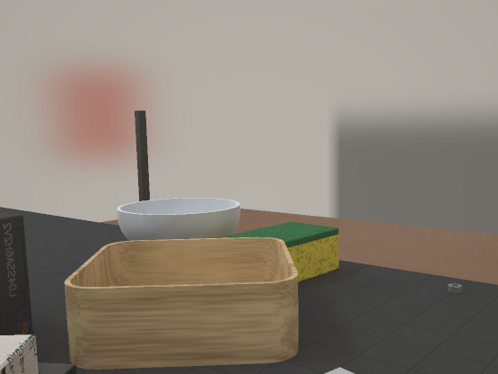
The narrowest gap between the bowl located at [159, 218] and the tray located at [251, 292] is 93 mm.
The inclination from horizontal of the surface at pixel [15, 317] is 90°.
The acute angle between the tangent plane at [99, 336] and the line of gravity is 0°.
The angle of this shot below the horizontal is 6°.
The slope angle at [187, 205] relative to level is 86°.
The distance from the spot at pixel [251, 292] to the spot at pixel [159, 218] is 241 mm.
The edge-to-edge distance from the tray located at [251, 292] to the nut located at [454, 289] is 133 mm.
